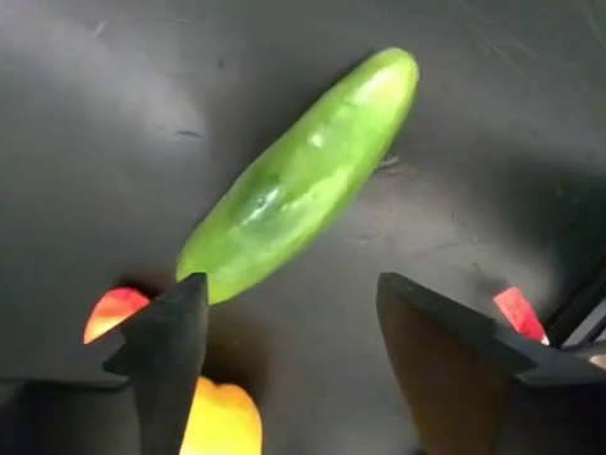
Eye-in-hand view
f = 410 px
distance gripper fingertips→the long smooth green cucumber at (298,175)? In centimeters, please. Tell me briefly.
The long smooth green cucumber at (298,175) lies roughly 8.8 cm from the fingertips.
